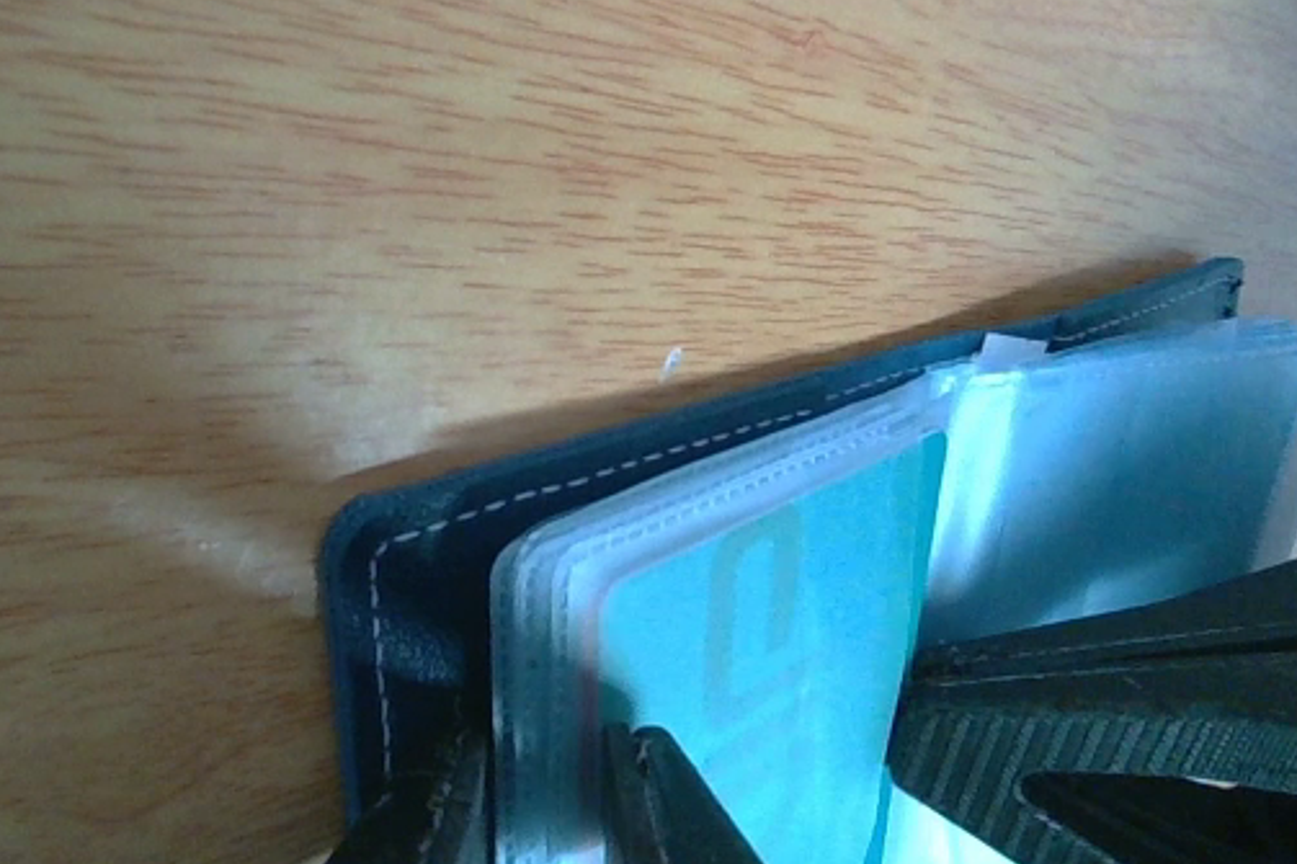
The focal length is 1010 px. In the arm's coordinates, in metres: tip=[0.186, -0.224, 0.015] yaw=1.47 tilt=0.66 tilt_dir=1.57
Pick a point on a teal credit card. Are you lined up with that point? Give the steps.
Teal credit card: at (761, 640)
Spot straight below the gripper: (545, 783)
Gap right in the picture: about 0.026 m
Gap up in the picture: about 0.007 m
Picture right, in the arm's axes = (cos(yaw), sin(yaw)) = (cos(1.47), sin(1.47)) = (0.101, 0.995)
Picture up, in the arm's axes = (-sin(yaw), cos(yaw)) = (-0.995, 0.101)
Move = gap right * picture right + gap up * picture up = 0.026 * (0.101, 0.995) + 0.007 * (-0.995, 0.101) = (-0.004, 0.027) m
New position = tip + move = (0.186, -0.224) + (-0.004, 0.027) = (0.182, -0.197) m
Distance to move = sqrt((-0.004)^2 + 0.027^2) = 0.027 m
Lined up (within 0.02 m)? 0.027 >= 0.02, so no
